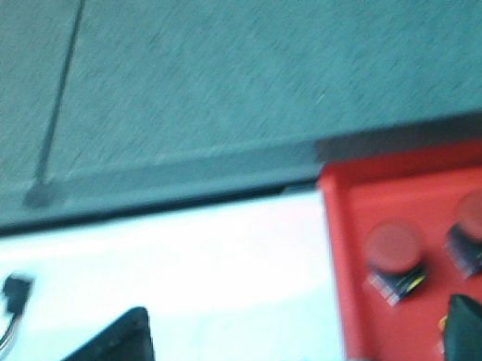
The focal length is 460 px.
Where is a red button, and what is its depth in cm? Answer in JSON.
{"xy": [394, 245], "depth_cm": 30.1}
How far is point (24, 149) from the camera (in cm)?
38.1
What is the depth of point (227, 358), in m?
0.365
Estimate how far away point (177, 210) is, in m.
0.443
